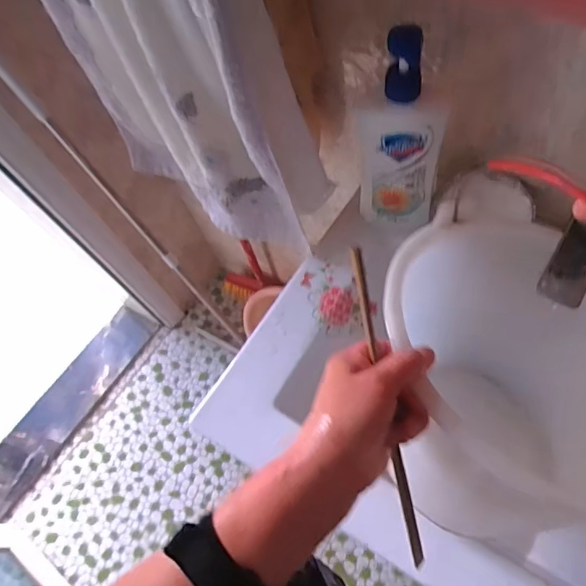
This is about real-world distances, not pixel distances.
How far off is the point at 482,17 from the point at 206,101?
289 mm

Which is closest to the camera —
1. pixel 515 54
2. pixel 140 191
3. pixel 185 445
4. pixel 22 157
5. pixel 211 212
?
pixel 515 54

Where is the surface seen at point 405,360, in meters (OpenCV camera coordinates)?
(0.076, 0.044, 0.295)

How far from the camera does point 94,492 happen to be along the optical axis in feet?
4.486

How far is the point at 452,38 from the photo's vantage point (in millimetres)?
482

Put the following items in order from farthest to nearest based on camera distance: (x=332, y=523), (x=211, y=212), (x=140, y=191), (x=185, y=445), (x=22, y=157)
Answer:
1. (x=185, y=445)
2. (x=140, y=191)
3. (x=22, y=157)
4. (x=211, y=212)
5. (x=332, y=523)

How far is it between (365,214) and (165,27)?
12.38 inches

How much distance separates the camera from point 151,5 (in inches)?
16.71

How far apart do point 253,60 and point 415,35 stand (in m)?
0.146

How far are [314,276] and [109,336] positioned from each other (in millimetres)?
1178

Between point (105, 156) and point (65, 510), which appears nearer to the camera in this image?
point (105, 156)

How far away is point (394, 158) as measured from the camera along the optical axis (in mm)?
509

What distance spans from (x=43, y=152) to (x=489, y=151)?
895 mm

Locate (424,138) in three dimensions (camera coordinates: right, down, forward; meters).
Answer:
(0.143, -0.164, 0.483)

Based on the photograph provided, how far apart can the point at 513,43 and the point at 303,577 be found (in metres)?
0.510

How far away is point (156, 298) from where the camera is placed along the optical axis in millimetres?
1549

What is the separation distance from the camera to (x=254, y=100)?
1.412 ft

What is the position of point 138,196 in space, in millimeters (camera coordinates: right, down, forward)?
(-368, -235, 1236)

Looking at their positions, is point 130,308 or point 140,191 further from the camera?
point 130,308

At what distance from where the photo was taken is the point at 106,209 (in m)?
1.180

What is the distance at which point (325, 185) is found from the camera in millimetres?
568

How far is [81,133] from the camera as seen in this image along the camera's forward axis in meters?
1.037

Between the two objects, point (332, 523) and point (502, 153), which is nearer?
point (332, 523)
